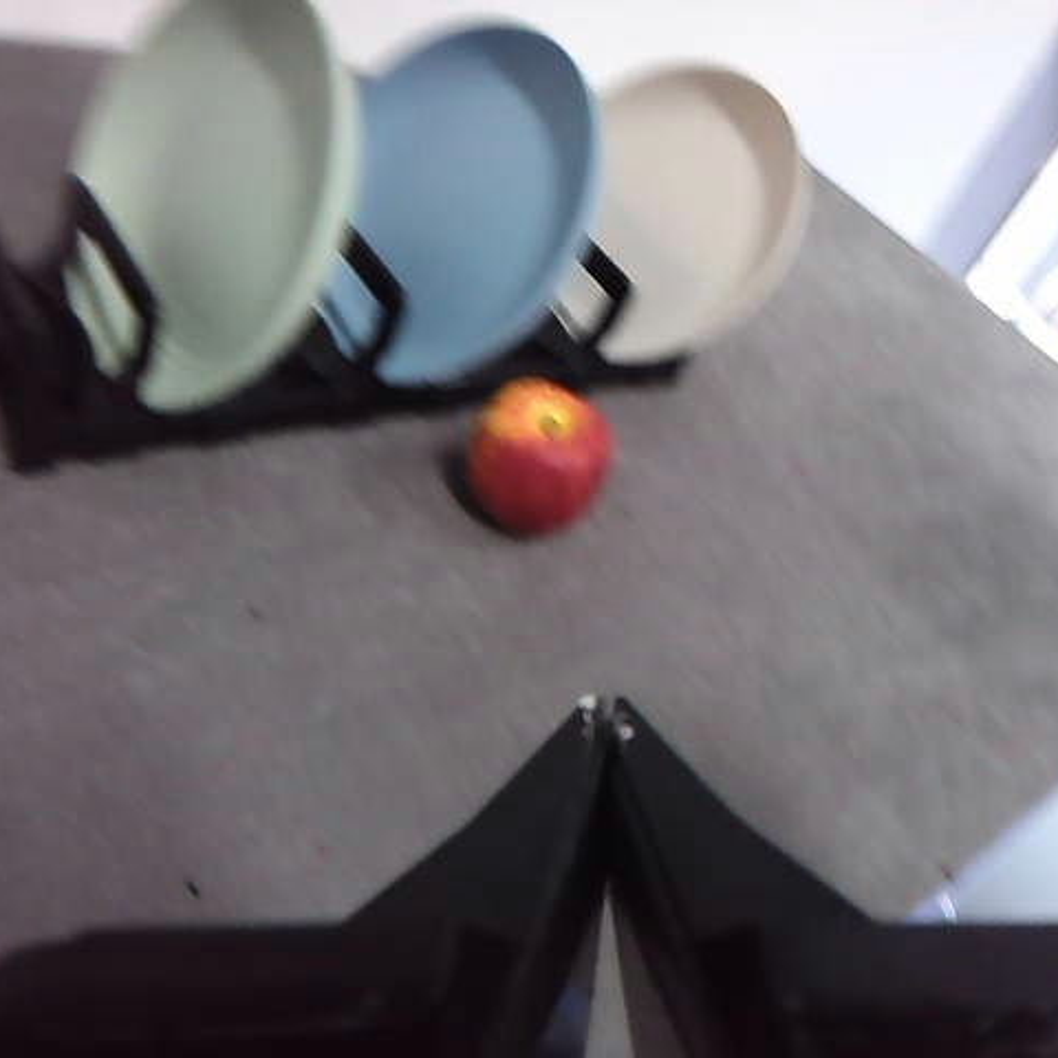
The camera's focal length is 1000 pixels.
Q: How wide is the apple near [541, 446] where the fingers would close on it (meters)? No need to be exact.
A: I'd estimate 0.07 m.
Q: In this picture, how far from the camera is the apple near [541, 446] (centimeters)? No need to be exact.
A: About 47 cm.
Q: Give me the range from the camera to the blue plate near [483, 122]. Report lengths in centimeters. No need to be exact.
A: I'd estimate 53 cm.
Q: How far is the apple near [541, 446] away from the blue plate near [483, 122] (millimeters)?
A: Just about 187 mm.
